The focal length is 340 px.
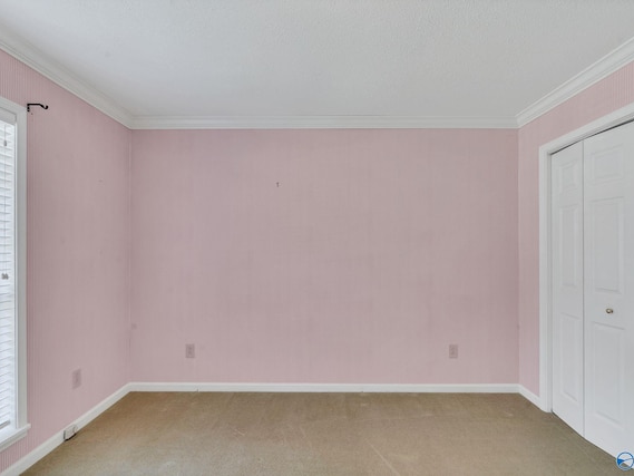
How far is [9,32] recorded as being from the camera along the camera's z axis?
1.92 m

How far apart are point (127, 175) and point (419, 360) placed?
313cm

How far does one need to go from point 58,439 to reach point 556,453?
128 inches

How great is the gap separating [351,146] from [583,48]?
5.67 feet

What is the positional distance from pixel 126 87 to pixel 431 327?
3.14m

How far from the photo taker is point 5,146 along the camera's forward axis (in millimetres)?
1984

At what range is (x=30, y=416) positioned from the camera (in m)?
2.13

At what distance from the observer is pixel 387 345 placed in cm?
308

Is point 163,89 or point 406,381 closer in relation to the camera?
point 163,89

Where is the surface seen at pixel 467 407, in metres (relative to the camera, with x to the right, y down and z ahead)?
(1.24, 1.39, 2.78)

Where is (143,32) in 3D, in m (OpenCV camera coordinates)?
(-0.94, -1.11, 1.90)

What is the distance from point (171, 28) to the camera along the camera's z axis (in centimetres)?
185

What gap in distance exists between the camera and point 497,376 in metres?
3.04

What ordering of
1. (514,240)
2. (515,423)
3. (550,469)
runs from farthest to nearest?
(514,240) → (515,423) → (550,469)

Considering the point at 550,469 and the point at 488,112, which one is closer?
the point at 550,469

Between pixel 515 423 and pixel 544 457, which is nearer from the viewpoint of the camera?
pixel 544 457

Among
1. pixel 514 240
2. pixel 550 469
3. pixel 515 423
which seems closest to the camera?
pixel 550 469

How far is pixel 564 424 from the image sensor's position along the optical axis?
249 cm

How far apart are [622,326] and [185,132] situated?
11.8ft

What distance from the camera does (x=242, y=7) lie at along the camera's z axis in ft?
5.48

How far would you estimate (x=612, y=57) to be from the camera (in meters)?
2.00

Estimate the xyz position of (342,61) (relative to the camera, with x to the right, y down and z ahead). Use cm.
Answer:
(16, -110, 214)

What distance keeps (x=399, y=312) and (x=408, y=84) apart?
189 cm
